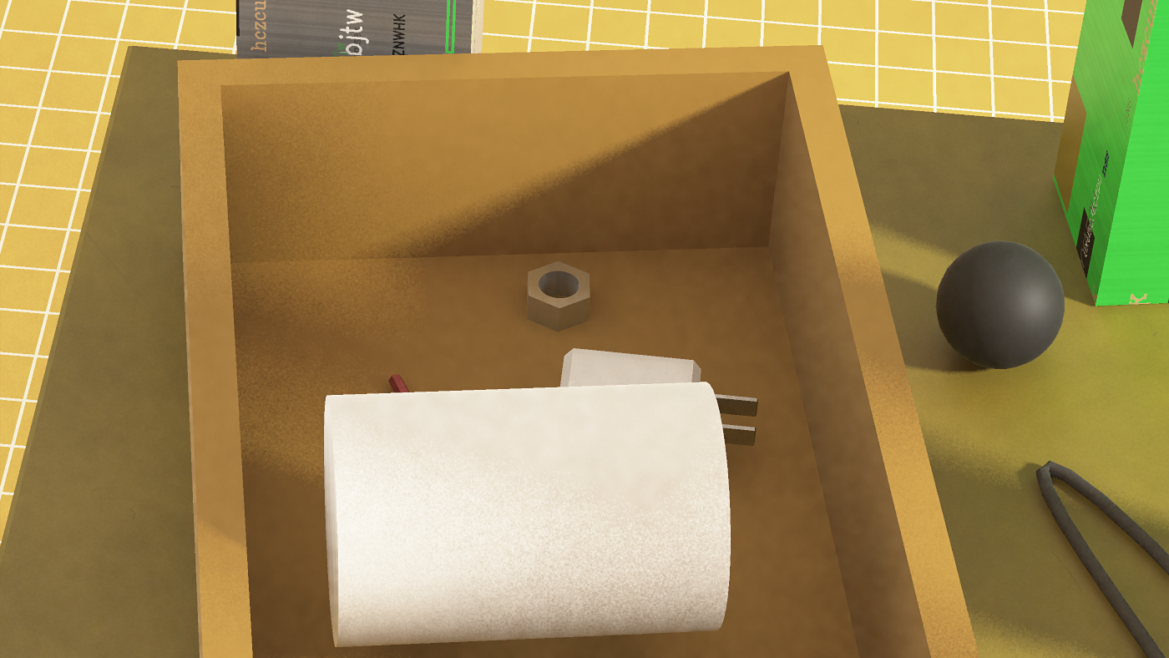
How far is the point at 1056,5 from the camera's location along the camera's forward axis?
2.720 meters

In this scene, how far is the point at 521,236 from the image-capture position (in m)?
1.143

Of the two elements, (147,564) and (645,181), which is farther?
(645,181)

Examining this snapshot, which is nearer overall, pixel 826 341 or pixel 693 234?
pixel 826 341

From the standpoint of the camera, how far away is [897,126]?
3.973 feet

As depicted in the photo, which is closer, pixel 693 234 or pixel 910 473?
pixel 910 473

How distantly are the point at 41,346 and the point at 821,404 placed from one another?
1.375 metres

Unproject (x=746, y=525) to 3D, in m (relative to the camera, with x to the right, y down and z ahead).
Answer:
(0.048, 0.058, 1.063)

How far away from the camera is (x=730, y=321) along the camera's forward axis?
1129mm

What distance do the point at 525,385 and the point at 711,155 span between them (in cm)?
9.6

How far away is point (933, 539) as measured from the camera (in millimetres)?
962

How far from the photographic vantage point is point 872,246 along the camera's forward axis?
1.050m

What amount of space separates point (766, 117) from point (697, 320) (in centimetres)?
6.7

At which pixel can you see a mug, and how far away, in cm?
(525, 513), 93.9 cm

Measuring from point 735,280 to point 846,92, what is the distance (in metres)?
1.499

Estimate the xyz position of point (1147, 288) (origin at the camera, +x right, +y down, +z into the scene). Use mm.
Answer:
(180, -13, 1145)

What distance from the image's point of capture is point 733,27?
267.8cm

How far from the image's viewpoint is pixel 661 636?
1.029m
